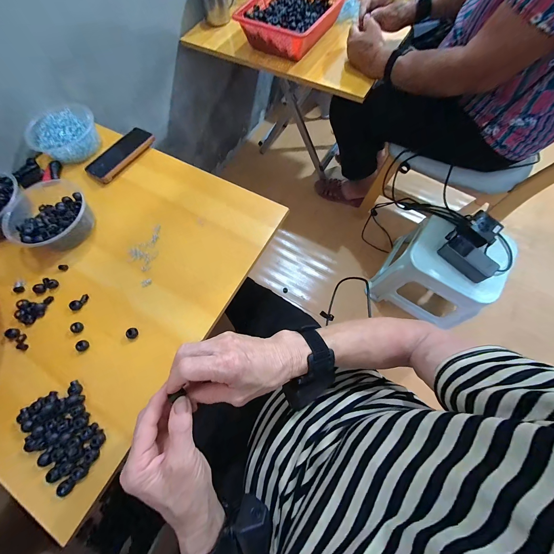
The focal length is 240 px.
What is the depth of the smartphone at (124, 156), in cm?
56.2
